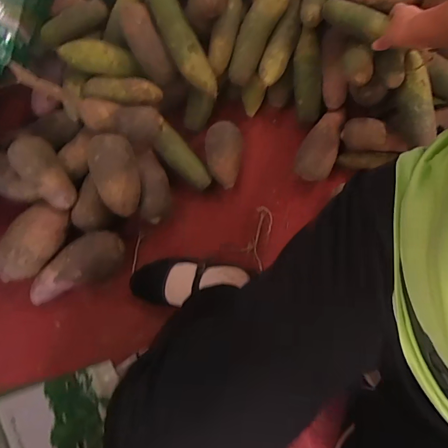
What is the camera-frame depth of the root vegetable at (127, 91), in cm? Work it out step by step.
Opposite edges: (82, 90), (162, 91)
True span across the line of sight: about 15.4 cm
Span in pixels = sqrt((162 - 82)^2 + (91 - 90)^2) = 80 px
Focal length: about 360 px
Distance from the camera = focal length * true span / span in pixels = 360 * 15.4 / 80 = 69.3 cm
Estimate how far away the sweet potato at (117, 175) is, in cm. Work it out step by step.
Opposite edges: (107, 133), (124, 217)
True span across the line of sight: about 14.9 cm
Span in pixels = sqrt((124 - 107)^2 + (217 - 133)^2) = 86 px
Distance from the camera = focal length * true span / span in pixels = 360 * 14.9 / 86 = 62.4 cm
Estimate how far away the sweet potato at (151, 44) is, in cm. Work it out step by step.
Opposite edges: (126, 2), (166, 85)
True span across the line of sight: about 17.4 cm
Span in pixels = sqrt((166 - 126)^2 + (85 - 2)^2) = 92 px
Distance from the camera = focal length * true span / span in pixels = 360 * 17.4 / 92 = 68.1 cm
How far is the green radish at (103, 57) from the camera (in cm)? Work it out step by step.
Opposite edges: (56, 51), (138, 65)
True span across the line of sight: about 15.7 cm
Span in pixels = sqrt((138 - 56)^2 + (65 - 51)^2) = 83 px
Distance from the camera = focal length * true span / span in pixels = 360 * 15.7 / 83 = 68.1 cm
